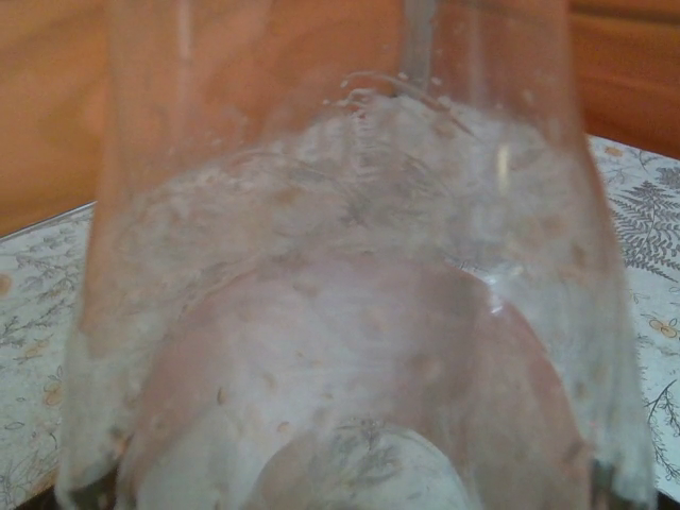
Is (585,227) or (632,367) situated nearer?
(632,367)

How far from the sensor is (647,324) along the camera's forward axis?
0.28 meters

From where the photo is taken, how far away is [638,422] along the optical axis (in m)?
0.23

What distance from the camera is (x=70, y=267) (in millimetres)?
342

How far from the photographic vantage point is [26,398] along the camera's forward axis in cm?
24.9

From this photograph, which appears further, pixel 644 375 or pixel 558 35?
pixel 558 35

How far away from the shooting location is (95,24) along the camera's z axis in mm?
387

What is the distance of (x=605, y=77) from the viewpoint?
0.51 m

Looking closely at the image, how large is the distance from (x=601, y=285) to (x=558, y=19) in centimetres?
38.5

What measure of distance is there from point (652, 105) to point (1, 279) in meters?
0.69

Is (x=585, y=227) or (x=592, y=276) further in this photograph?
(x=585, y=227)

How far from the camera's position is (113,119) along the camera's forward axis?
413 mm

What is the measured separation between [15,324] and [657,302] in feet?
1.52

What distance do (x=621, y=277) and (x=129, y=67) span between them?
47.6 cm

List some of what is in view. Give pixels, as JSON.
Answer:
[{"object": "clear bottle", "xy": [352, 319]}]

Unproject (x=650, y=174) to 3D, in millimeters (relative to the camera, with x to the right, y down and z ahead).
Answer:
(329, -84, 435)

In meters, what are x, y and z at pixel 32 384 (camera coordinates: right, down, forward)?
(-0.194, 0.082, 0.258)

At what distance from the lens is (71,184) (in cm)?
43.2
